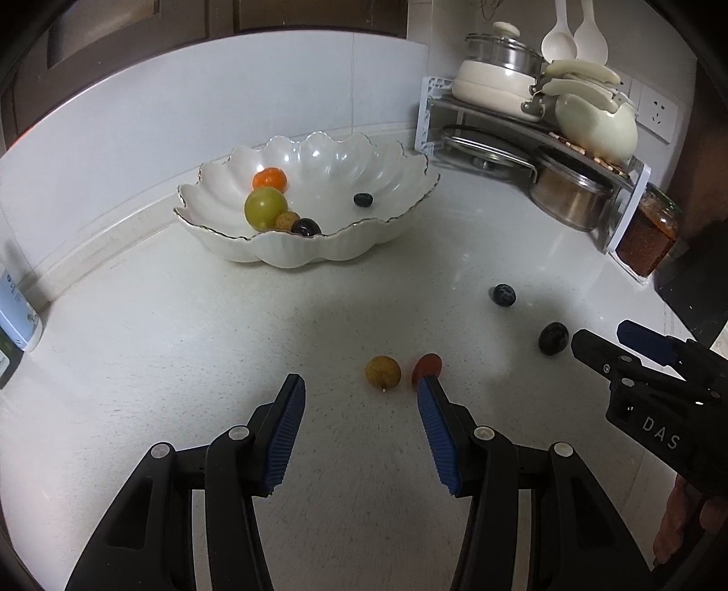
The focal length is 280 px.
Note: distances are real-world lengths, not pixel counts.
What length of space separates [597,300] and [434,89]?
43.5 cm

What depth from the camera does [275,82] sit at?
29.2 centimetres

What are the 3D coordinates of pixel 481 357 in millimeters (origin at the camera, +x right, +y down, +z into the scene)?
(94, 37, 202)

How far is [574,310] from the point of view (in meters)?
0.236

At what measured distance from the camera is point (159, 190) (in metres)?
0.292

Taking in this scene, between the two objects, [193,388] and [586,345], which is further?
[193,388]

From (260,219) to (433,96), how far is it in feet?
1.297

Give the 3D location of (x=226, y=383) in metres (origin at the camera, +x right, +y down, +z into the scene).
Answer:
(-0.097, 0.054, 0.182)

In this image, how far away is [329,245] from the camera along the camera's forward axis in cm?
20.5

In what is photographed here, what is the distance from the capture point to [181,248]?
0.286m

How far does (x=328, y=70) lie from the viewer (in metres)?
0.319

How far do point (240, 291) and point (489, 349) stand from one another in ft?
0.730

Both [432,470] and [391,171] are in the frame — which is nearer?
[432,470]

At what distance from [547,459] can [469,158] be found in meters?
0.613

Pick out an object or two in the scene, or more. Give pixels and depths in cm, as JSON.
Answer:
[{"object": "yellow-brown fruit", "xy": [382, 372], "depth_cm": 17.4}, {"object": "green fruit", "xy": [265, 209], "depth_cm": 26.3}, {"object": "blueberry", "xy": [504, 294], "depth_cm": 23.0}, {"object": "red cherry tomato", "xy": [427, 365], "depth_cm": 18.3}, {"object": "dark plum", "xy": [553, 338], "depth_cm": 19.0}, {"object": "white scalloped bowl", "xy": [346, 250], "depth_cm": 22.3}]

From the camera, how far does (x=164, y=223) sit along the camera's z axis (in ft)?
1.040

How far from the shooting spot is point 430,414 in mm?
96

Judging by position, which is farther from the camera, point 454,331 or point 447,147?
point 447,147
